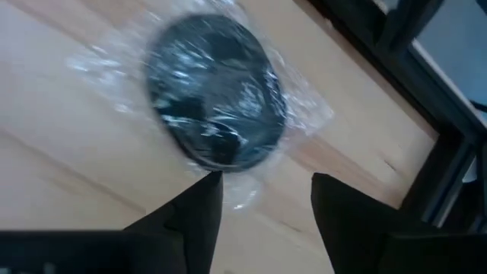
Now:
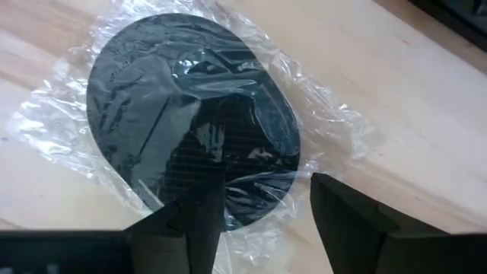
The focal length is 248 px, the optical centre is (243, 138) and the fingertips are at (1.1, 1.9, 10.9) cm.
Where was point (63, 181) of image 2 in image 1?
[105, 118]
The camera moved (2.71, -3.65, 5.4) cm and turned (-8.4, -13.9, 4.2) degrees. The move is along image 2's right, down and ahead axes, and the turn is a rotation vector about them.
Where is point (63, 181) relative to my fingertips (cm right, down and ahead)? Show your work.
Match in image 1: (105, 118)
Lens distortion: small
Corrected for the turn = (105, 118) rotated by (8.4, 13.9, -4.2) degrees = (172, 92)
Disparity in x = 172 - 63 = 109 px
Pixels from centre = 172 - 243 = -71 px
Depth = (focal length × move right - pixels from centre × move ahead) / disparity = (248 × 2.71 - (-71) × 5.4) / 109 = (672.08 - (-383.4)) / 109 = 1055.48 / 109 = 9.7 cm
Right of the camera = (x - centre x) × depth / focal length = (63 - 243) × 9.7 / 248 = -7.0 cm
Down from the camera = (y - centre y) × depth / focal length = (181 - 138) × 9.7 / 248 = 1.7 cm
From the fingertips = (right, down, depth) - fingertips = (-7.0, 1.7, 9.7) - (1.1, 1.9, 10.9) = (-8.1, -0.2, -1.2) cm
Would closing now pinch that exact spot? no
